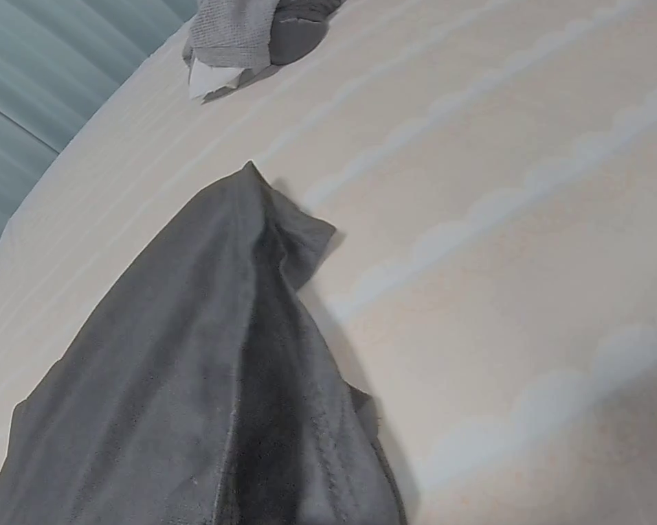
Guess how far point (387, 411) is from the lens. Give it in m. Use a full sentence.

The estimated depth of point (387, 411) from the camera is 0.123 m.

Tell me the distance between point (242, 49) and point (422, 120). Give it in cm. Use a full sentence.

A string stretched from point (242, 49) to point (422, 120) would measure 20.4 cm.

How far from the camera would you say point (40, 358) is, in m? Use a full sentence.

Relative to the camera, point (40, 358) sits at a depth of 0.279 m.

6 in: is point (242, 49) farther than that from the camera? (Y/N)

Y

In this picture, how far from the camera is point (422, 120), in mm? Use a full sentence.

The depth of point (422, 120) is 207 mm.

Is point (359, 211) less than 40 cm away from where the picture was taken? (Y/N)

Y

